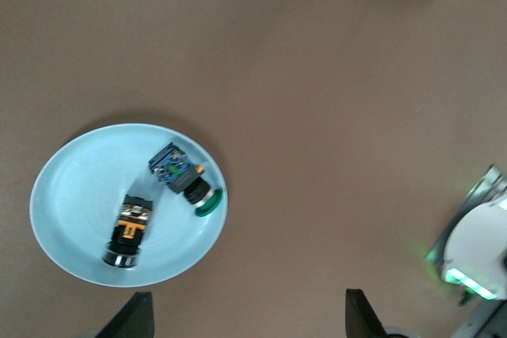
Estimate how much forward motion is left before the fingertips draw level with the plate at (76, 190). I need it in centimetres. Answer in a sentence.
Projected onto the approach axis, the distance from the fingertips to the plate at (76, 190) comes to 16 centimetres.
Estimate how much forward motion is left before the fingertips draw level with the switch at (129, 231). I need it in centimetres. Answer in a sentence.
Projected onto the approach axis, the distance from the fingertips to the switch at (129, 231) comes to 16 centimetres.
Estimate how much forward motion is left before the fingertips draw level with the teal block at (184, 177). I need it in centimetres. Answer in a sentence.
Projected onto the approach axis, the distance from the fingertips to the teal block at (184, 177) comes to 17 centimetres.
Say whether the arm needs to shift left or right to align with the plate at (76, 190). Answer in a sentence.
Horizontally, the plate at (76, 190) is offset from the gripper to the left.
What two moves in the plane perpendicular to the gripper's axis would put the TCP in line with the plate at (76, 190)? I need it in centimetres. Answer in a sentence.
The alignment correction needed for the plate at (76, 190) in the gripper's frame is 18 centimetres left and 3 centimetres up.
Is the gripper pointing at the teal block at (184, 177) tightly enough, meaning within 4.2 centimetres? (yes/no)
No
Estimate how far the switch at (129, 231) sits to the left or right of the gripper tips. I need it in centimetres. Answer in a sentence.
Centering the tool tip on the switch at (129, 231) calls for a sideways translation of 13 centimetres left.
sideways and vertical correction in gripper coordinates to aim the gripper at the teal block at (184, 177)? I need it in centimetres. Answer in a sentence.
Aligning the claw with the teal block at (184, 177) in the end effector's frame takes 8 centimetres left and 4 centimetres up.
